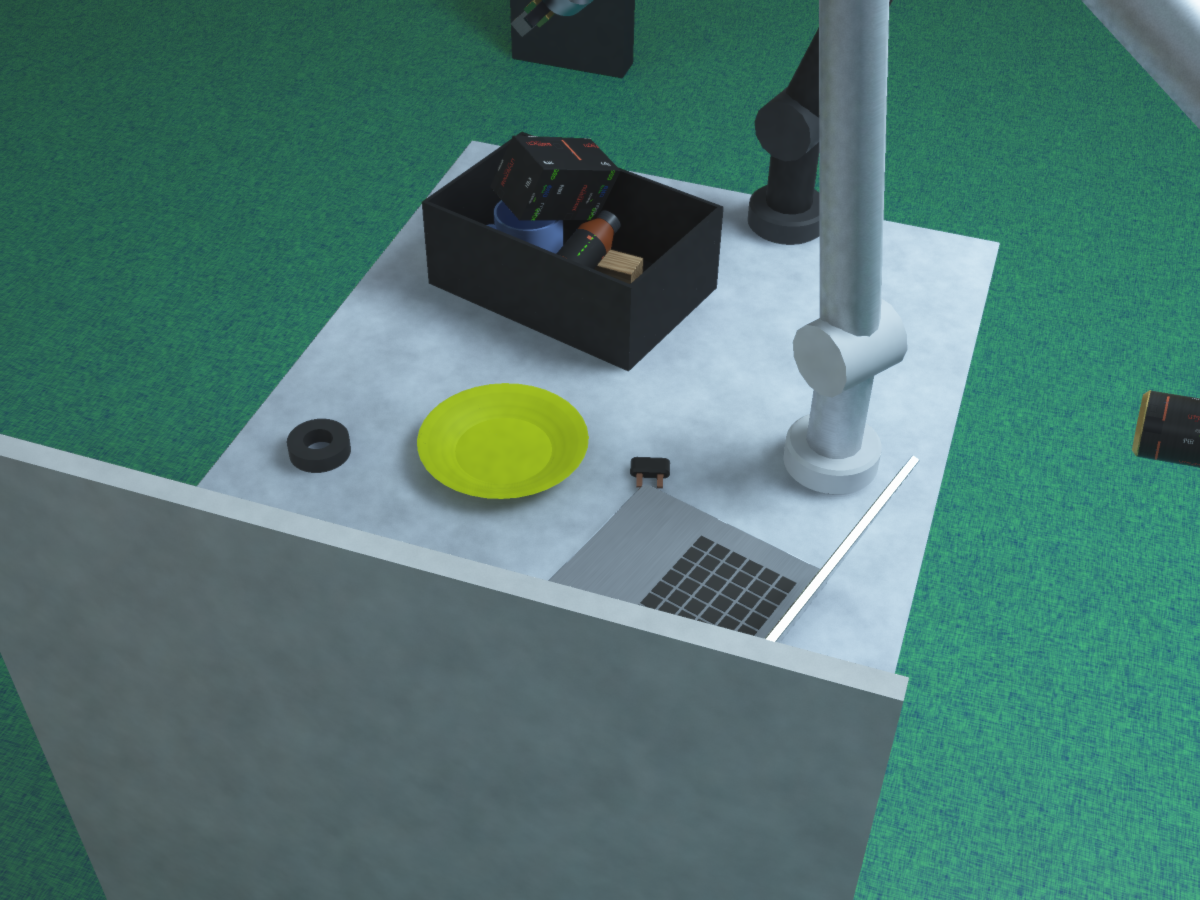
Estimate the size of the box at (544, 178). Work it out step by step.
Real span ≈ 14.5 cm
Edges: (494, 177), (614, 181)
Span in pixels = √((614 − 494)² + (181 − 177)²) = 120 px
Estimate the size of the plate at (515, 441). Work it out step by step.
Real span ≈ 18.5 cm
Edges: (417, 441), (588, 441)
Span in pixels = 588 − 417 = 171 px
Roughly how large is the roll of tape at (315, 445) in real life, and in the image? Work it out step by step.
Real span ≈ 6.6 cm
Edges: (288, 450), (349, 440)
Span in pixels = √((349 − 288)² + (450 − 440)²) = 62 px
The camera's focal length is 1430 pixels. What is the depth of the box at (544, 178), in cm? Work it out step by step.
Depth = focal length × real span ÷ span in pixels = 1430 × 14.5 ÷ 120 = 172.8 cm
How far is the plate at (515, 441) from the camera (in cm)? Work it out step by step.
Depth = focal length × real span ÷ span in pixels = 1430 × 18.5 ÷ 171 = 154.7 cm
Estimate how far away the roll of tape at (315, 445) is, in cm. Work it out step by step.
Depth = focal length × real span ÷ span in pixels = 1430 × 6.6 ÷ 62 = 152.2 cm
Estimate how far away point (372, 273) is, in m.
1.796
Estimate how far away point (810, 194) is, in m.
1.834
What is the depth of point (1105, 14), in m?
0.993
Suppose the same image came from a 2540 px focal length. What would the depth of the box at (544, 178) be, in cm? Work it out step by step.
Depth = focal length × real span ÷ span in pixels = 2540 × 14.5 ÷ 120 = 306.9 cm
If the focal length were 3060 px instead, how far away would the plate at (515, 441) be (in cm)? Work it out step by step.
Depth = focal length × real span ÷ span in pixels = 3060 × 18.5 ÷ 171 = 331.1 cm
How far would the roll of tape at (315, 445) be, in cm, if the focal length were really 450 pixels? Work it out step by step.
Depth = focal length × real span ÷ span in pixels = 450 × 6.6 ÷ 62 = 47.9 cm
